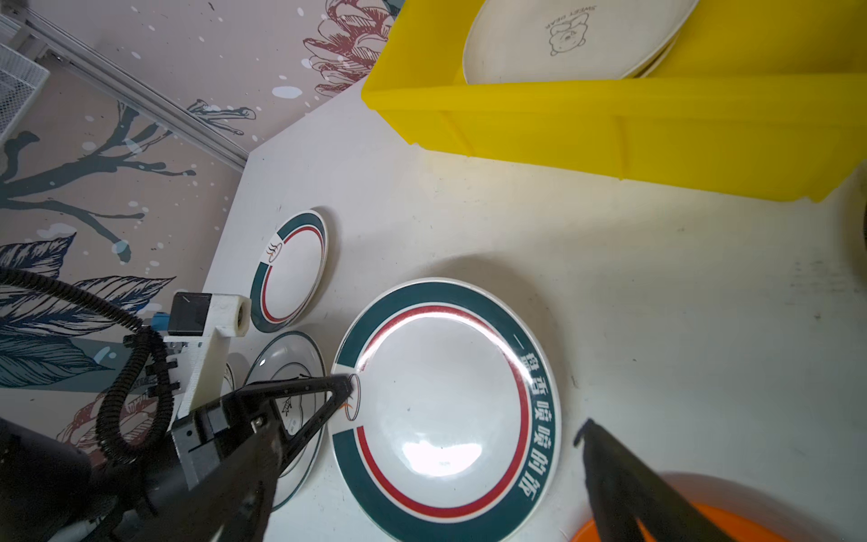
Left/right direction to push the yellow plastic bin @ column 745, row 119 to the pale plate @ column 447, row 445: left.
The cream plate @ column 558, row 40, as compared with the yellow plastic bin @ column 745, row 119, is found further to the left in the image.
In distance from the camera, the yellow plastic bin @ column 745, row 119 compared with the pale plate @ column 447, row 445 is closer.
